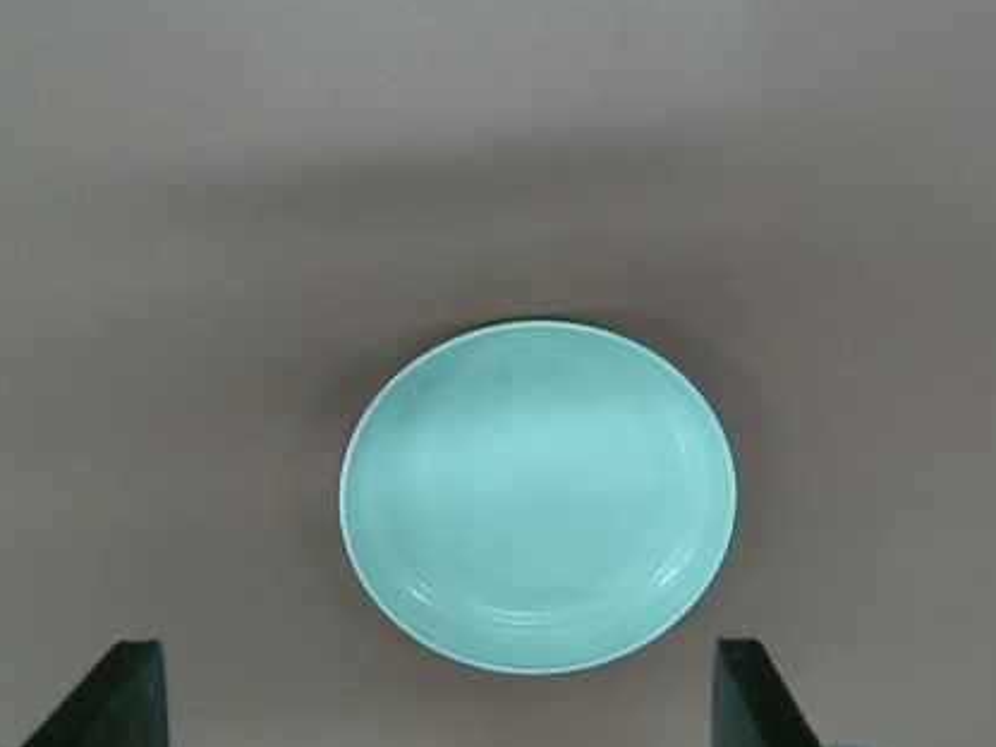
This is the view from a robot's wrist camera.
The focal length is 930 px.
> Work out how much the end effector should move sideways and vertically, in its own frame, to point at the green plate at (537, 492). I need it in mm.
29 millimetres right / 60 millimetres down
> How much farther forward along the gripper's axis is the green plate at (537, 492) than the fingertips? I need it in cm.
31.5 centimetres
